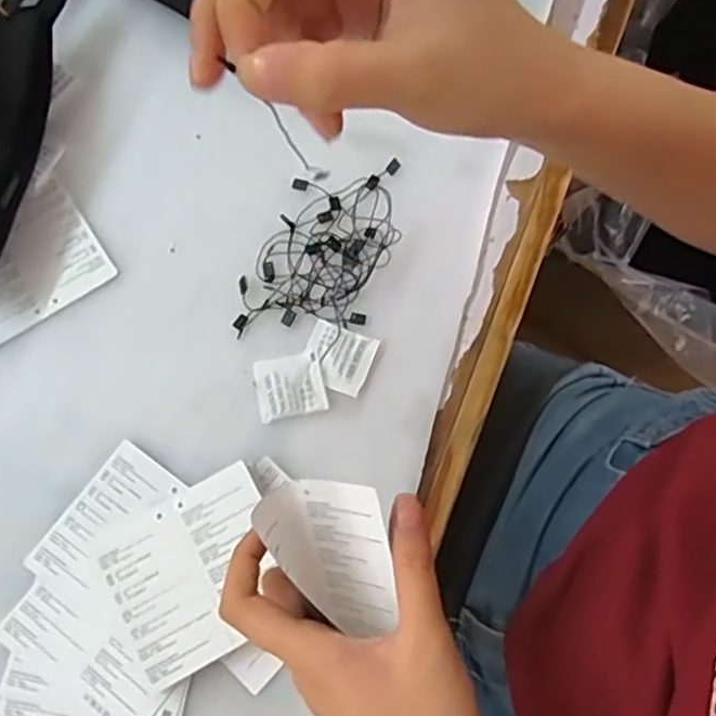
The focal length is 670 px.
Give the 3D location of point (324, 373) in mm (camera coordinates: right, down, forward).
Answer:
(-21, 10, 420)

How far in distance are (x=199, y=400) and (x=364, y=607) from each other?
0.175 m

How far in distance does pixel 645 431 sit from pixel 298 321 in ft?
0.728

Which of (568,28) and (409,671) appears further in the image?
(568,28)

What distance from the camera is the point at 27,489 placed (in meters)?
0.407

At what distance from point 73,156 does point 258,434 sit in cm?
23.6

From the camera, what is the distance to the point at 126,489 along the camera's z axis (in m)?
0.403

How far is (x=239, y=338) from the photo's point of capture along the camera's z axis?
0.429 m

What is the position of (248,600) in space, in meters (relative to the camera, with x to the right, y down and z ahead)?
(-0.046, 0.103, 0.284)

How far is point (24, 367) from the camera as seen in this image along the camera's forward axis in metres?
0.425

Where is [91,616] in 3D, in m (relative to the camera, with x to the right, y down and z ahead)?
(-0.154, 0.150, 0.385)

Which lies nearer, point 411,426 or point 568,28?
point 411,426

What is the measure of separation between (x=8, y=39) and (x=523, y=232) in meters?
0.363

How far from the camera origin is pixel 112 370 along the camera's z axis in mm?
426

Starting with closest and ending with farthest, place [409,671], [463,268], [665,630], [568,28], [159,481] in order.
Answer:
[409,671], [665,630], [159,481], [463,268], [568,28]

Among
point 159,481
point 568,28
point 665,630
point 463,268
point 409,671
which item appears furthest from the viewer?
point 568,28

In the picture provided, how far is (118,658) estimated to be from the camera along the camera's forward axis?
0.381m

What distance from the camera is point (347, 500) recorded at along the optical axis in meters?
0.297

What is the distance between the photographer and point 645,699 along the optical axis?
29.3 centimetres

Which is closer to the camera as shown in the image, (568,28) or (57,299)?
(57,299)

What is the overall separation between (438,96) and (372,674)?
0.218 metres

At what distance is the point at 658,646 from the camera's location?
29.7cm

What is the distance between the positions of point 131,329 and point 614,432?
319 mm
